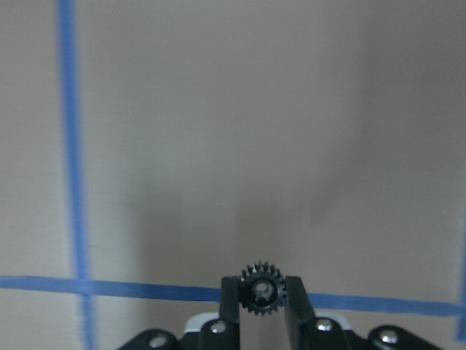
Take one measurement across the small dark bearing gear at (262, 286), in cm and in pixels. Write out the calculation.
True size ≈ 2.3 cm
Edge pixels: (262, 264), (262, 314)
Size in pixels = 314 − 264 = 50 px
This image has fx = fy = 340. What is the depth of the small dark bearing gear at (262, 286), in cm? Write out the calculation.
Distance from the camera = focal length × true size ÷ size in pixels = 340 × 2.3 ÷ 50 = 15.6 cm
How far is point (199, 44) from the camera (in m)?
0.195
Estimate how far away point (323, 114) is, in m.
0.199
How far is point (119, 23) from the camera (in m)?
0.194
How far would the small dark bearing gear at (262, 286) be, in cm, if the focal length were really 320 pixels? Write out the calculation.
Distance from the camera = focal length × true size ÷ size in pixels = 320 × 2.3 ÷ 50 = 14.7 cm
